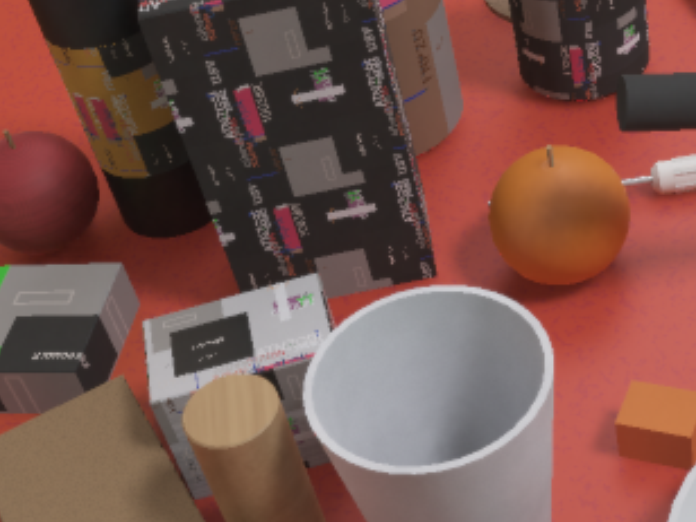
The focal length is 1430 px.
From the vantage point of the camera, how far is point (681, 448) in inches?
21.61

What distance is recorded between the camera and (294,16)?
0.574m

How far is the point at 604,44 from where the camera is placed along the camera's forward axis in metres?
0.715

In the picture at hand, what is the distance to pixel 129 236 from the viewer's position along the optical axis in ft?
2.437

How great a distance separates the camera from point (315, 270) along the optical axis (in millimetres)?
662

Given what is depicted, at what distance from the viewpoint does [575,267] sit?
61.8cm

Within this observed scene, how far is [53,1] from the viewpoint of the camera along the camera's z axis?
0.647m
